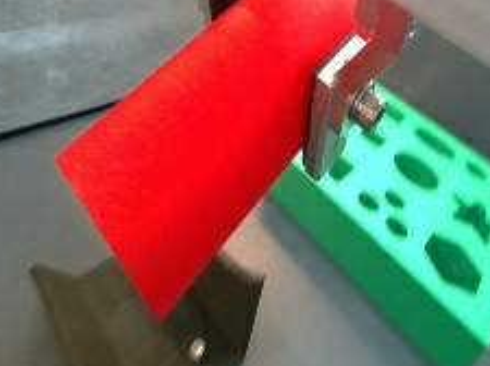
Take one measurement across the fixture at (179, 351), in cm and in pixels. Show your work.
True size ≈ 12.1 cm
Edge pixels: (63, 356), (246, 349)
Size in pixels = sqrt((246 - 63)^2 + (356 - 349)^2) = 183 px
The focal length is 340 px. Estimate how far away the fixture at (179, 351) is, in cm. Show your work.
Depth = focal length * true size / size in pixels = 340 * 12.1 / 183 = 22.5 cm
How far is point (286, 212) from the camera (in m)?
0.373
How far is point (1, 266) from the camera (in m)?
0.268
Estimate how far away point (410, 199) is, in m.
0.347
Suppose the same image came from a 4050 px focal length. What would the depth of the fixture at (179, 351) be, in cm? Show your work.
Depth = focal length * true size / size in pixels = 4050 * 12.1 / 183 = 267.8 cm
